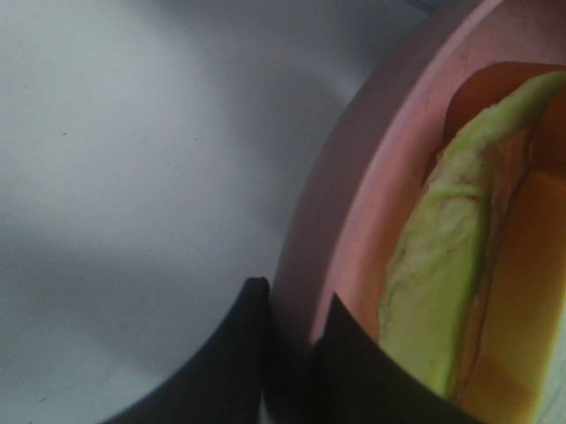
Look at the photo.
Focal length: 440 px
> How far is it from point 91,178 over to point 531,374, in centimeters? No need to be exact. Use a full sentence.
Measured in 3D, the distance from point 91,178 to point 531,374 is 21 cm.
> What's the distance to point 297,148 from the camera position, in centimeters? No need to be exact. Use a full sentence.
In this image, the depth of point 297,148 is roughly 30 cm.
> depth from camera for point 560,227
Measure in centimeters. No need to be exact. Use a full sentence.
Measured from the camera, point 560,227 is 11 cm away.
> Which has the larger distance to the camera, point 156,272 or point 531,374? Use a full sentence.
From the camera's viewpoint, the farther of point 156,272 and point 531,374 is point 156,272.
